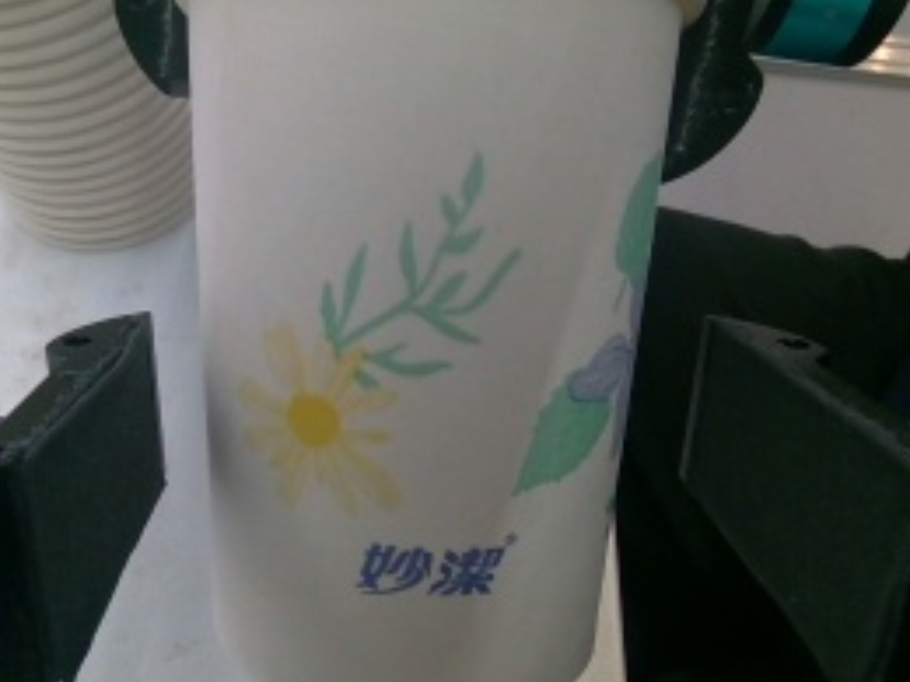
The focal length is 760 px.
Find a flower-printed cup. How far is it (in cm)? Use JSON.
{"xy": [421, 337], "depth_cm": 7.3}
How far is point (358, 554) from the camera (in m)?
0.082
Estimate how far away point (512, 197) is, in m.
0.069
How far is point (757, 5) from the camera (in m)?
0.089
